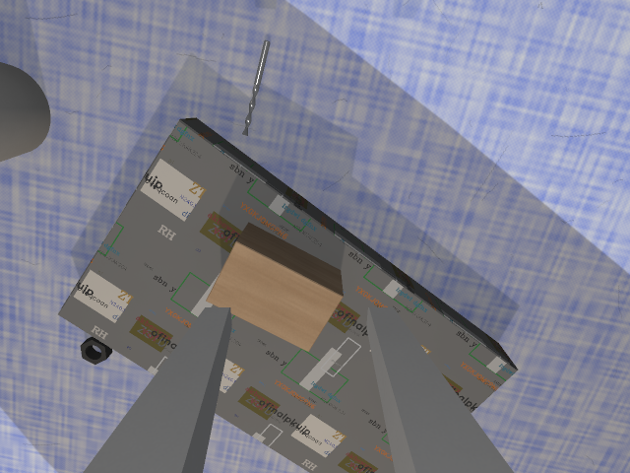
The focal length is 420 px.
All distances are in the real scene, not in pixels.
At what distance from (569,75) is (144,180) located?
224 millimetres

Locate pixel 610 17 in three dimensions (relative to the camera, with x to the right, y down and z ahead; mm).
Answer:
(146, -108, 210)

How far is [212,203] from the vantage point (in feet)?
0.695

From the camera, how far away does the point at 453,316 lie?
24.0 cm

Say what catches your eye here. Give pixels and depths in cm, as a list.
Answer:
- nut [94,354]: 27.0 cm
- box [262,369]: 24.1 cm
- block [278,287]: 19.0 cm

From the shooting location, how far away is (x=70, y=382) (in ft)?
0.924

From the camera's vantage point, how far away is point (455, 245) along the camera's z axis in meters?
0.247

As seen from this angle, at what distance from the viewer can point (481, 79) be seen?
0.220m

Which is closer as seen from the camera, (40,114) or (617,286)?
(40,114)

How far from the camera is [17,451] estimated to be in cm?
30.1

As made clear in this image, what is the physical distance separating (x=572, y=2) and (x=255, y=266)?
0.658 ft

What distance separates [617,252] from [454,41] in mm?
153

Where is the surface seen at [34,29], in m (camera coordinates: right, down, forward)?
(-0.147, -0.109, 0.216)

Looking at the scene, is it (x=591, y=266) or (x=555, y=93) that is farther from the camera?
(x=591, y=266)

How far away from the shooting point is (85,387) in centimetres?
28.2

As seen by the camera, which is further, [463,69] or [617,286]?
[617,286]

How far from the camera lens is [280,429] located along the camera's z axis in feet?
0.830

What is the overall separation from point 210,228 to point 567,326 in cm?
22.3
